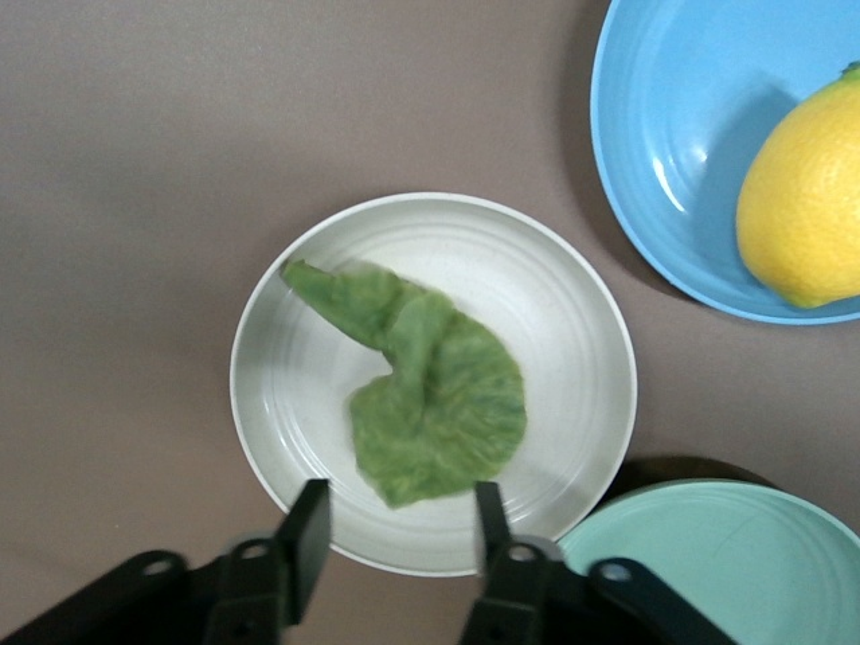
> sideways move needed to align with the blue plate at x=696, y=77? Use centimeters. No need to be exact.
right: 13
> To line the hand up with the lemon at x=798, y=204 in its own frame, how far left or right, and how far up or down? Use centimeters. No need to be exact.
right: 15 and up: 11
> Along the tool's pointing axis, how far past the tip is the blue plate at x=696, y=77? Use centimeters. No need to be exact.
8
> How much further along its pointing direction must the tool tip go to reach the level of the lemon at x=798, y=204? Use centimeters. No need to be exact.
4
